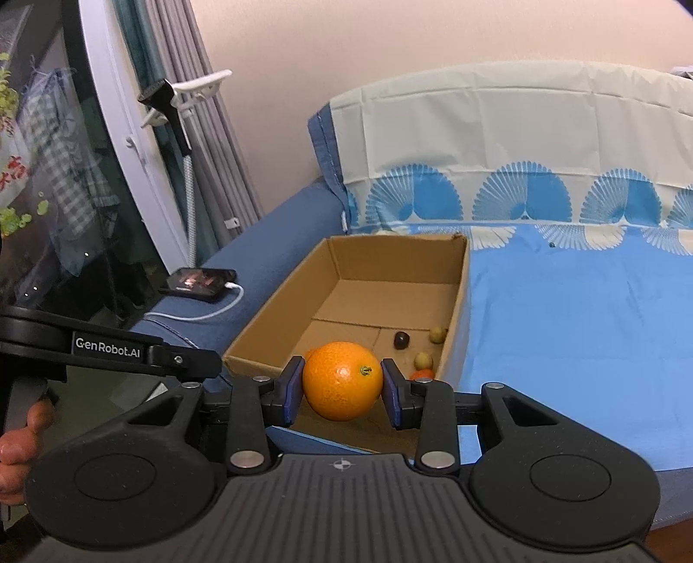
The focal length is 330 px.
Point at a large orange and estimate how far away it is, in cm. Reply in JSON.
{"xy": [341, 380], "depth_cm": 11.6}
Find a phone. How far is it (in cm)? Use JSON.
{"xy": [197, 284], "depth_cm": 51.6}
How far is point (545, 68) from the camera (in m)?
0.54
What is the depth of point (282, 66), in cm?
90.3
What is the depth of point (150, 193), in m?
1.05
